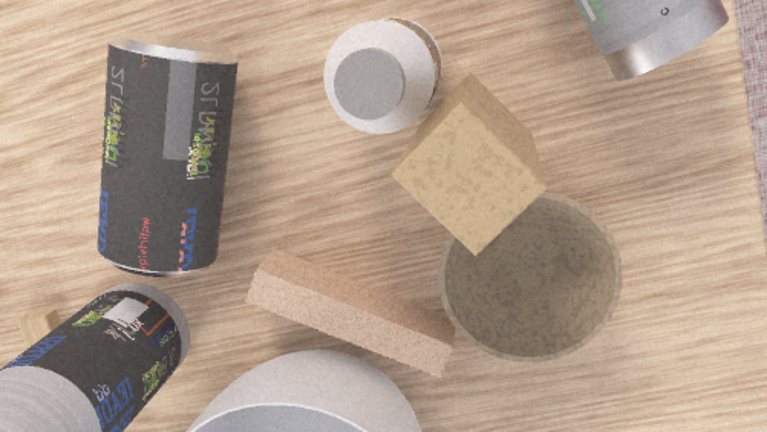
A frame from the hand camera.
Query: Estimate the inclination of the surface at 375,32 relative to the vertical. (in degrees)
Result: ~32 degrees
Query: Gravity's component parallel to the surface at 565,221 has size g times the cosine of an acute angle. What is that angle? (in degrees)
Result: ~37 degrees
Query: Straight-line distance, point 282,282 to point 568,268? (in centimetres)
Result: ~16.3 centimetres
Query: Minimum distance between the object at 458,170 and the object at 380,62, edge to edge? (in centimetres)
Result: ~0.6 centimetres
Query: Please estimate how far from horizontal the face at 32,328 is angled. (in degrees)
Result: ~1 degree
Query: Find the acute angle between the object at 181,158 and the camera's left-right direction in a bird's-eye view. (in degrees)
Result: ~80 degrees
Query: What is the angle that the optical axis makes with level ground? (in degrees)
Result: ~74 degrees
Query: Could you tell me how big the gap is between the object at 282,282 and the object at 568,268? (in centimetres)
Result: ~1.0 centimetres
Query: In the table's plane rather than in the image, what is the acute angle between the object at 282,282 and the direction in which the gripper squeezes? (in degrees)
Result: ~21 degrees
